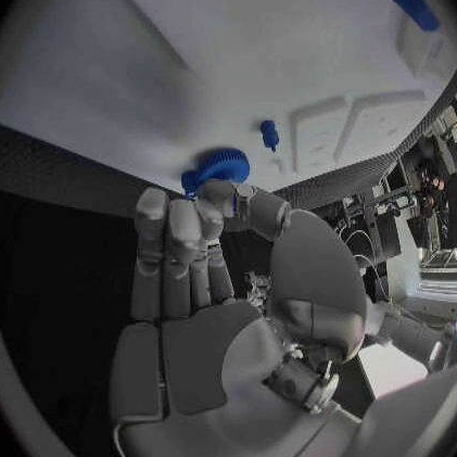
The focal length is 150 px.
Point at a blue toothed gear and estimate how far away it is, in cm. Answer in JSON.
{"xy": [223, 164], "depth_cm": 13.3}
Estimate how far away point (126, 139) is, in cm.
8.9
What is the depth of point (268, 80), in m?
0.077
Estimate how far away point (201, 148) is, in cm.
12.7
